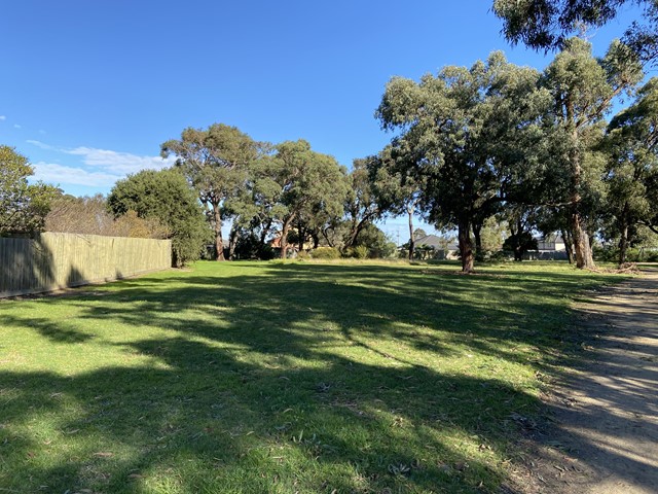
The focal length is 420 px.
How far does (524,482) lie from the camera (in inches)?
112

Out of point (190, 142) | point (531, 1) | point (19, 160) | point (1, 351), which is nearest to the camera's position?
point (1, 351)

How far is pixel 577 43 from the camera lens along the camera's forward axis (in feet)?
59.6

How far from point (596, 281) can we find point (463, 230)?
7210 mm

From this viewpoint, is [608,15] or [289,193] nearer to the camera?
[608,15]

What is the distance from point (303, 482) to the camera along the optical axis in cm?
269

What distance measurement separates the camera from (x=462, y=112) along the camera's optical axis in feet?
64.1

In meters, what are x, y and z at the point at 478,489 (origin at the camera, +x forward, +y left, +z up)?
(2.68, -0.96, -1.56)

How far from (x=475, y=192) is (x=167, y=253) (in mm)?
19672

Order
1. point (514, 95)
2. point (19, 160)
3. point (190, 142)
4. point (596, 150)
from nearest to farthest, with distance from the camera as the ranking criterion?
point (19, 160)
point (514, 95)
point (596, 150)
point (190, 142)

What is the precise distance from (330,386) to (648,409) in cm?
317

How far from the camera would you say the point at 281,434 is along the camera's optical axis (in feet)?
11.0

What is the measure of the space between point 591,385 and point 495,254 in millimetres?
46022

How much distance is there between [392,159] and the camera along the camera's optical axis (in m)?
21.8

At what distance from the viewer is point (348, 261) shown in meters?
41.4

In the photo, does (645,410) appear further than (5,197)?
No

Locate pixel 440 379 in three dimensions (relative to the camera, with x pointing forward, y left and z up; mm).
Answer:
(4906, -1310, -1552)

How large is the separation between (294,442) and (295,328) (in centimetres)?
456

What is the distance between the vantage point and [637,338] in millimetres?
7250

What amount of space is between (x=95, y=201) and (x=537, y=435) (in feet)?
111

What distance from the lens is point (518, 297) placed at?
12578 millimetres

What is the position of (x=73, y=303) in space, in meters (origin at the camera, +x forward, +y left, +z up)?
(11.27, 6.90, -1.51)

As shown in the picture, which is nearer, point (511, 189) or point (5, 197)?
point (5, 197)
